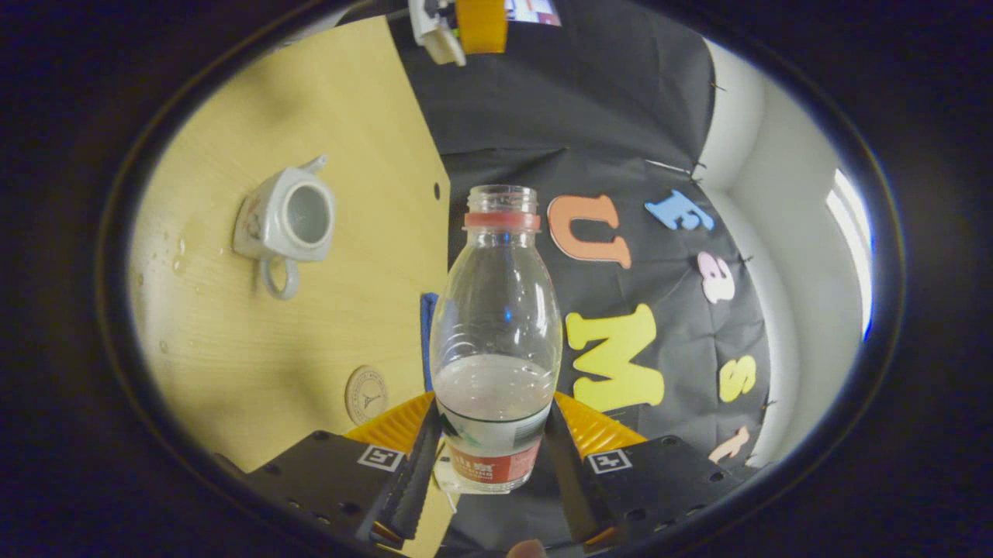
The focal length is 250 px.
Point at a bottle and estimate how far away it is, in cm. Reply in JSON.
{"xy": [498, 324], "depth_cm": 9.4}
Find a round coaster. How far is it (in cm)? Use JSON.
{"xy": [367, 404], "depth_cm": 27.5}
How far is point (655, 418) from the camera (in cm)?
54.4
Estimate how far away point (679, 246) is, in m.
0.846
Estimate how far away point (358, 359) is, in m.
0.291
